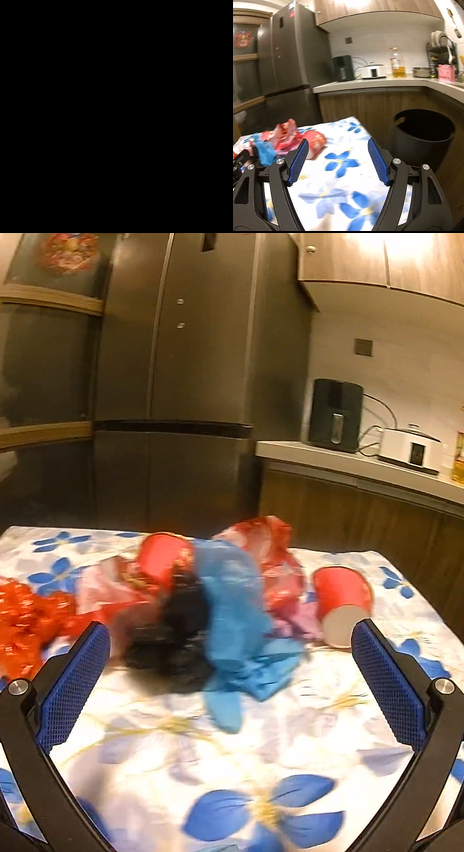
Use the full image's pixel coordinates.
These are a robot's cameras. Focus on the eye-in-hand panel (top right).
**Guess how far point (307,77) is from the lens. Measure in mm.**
850 mm or so.

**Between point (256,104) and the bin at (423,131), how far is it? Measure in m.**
Close to 1.56 m.

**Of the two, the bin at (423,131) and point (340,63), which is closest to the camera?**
The bin at (423,131) is in front.

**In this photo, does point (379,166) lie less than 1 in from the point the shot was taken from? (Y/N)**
N

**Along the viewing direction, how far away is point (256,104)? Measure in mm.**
That's 964 mm.

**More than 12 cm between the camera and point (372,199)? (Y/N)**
Y

